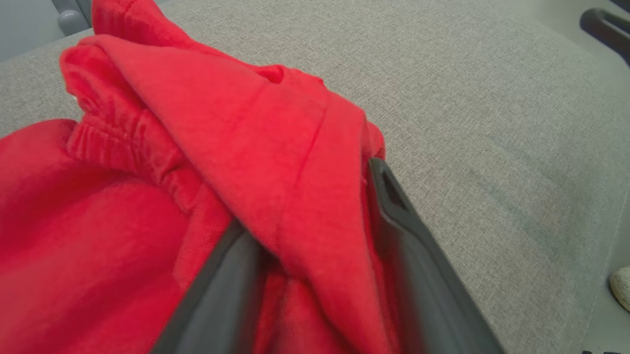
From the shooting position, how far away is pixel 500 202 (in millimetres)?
207

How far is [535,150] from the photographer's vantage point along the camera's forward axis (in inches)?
9.29

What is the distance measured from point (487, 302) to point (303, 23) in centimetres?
25.1

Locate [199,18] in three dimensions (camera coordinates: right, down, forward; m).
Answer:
(-0.097, -0.133, 0.246)

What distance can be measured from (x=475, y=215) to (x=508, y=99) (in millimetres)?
128

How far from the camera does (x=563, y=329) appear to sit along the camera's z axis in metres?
0.182

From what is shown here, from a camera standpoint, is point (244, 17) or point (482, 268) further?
point (244, 17)

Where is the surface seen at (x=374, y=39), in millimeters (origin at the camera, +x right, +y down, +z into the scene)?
(54, -124, 267)

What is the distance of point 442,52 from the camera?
0.274 m

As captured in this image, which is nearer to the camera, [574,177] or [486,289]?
[486,289]

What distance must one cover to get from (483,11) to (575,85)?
12.4 cm

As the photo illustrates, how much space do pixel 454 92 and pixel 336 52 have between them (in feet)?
0.343

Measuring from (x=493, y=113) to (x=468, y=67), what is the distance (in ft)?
0.176

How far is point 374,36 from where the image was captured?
269 millimetres

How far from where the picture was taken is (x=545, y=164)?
0.231 metres

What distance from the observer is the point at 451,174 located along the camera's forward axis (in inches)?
8.20

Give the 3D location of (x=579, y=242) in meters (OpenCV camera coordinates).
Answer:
(0.184, 0.046, 0.209)

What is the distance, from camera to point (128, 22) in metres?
0.127

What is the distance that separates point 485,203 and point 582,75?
226 millimetres

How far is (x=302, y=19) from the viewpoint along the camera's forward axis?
0.266m

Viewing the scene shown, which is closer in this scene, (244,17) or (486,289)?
(486,289)
